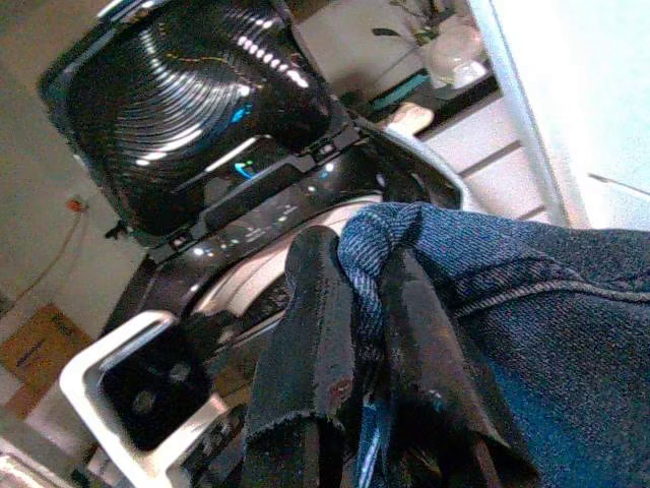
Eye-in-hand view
Q: What's the depth of the surface at (90, 153) in this frame, in cm? Round it. Leave out the unit.
A: 71
Q: Which is nearer in depth, the surface at (358, 162) or the surface at (104, 394)?
A: surface at (104, 394)
Q: Compute the depth of the surface at (144, 191) in camera coordinates. (in cm) Round it. Leave out the unit.
A: 72
Q: How far is the surface at (358, 162) to the surface at (164, 249), in cm? Round it. Leave out the unit.
A: 38
